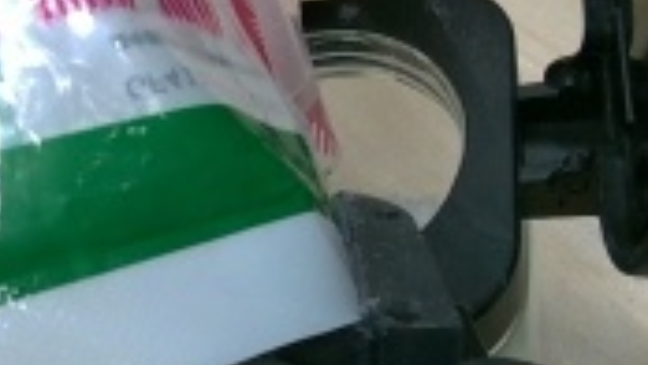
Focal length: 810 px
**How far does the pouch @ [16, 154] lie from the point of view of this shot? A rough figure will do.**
Maybe 7 centimeters.

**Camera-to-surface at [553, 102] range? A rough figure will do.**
It's roughly 14 centimeters from the lens.

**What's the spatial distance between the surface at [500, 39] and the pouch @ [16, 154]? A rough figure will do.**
It's about 9 centimeters.

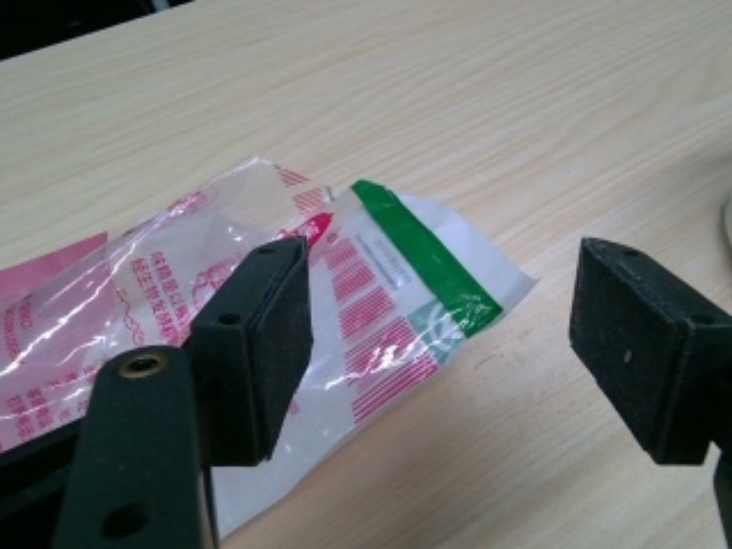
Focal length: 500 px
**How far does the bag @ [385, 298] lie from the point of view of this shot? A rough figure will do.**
Maybe 14 centimeters.

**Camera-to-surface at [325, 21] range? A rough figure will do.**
It's roughly 37 centimeters from the lens.

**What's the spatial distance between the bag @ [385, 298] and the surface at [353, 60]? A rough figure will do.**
It's about 24 centimeters.

